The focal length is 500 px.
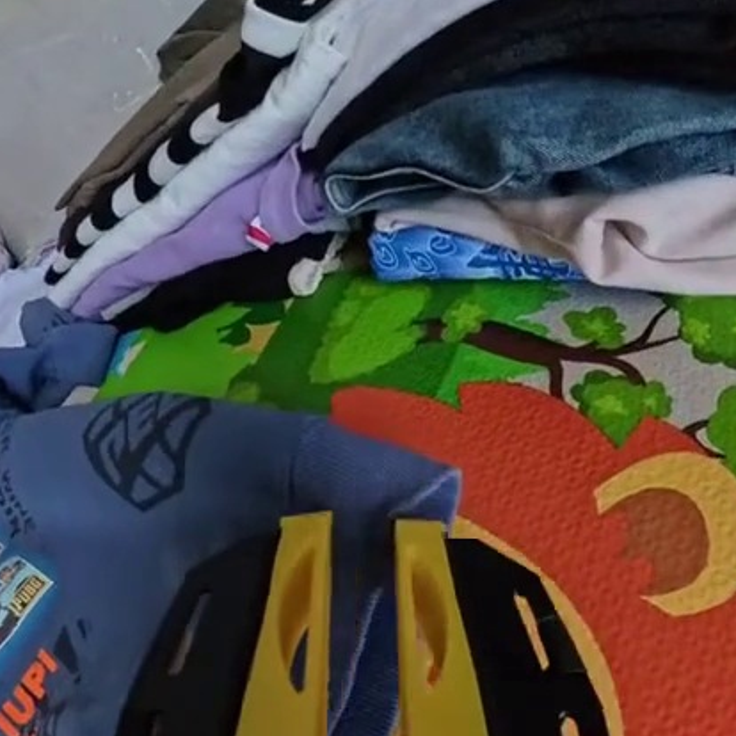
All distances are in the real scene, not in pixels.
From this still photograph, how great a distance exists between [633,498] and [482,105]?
0.530ft

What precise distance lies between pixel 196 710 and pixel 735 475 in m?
0.190

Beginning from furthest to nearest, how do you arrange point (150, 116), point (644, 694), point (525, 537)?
point (150, 116), point (525, 537), point (644, 694)

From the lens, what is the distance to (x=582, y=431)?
7.68 inches

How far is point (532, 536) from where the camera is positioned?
0.560 ft

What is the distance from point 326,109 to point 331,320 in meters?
0.124

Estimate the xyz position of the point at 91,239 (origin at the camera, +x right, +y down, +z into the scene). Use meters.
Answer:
(-0.229, -0.121, 0.394)

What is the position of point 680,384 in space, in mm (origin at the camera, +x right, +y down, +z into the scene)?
(132, 0, 193)

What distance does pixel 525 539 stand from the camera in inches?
6.72

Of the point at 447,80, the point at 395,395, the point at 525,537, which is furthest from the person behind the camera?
the point at 395,395

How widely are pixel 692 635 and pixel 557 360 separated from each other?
136mm

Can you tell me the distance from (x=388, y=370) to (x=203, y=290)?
6.70 inches

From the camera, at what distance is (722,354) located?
0.643 feet

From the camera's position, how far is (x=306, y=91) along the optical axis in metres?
0.264

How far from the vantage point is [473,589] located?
0.086 meters

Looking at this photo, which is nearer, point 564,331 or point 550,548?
point 550,548

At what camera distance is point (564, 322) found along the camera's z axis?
0.805ft

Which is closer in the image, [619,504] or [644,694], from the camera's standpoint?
[644,694]

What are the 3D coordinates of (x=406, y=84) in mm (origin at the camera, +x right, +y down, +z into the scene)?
(17, -129, 215)

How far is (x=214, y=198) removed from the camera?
33.6cm

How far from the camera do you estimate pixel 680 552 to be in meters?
0.145

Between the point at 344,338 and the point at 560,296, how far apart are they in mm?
123

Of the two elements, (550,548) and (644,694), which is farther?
(550,548)
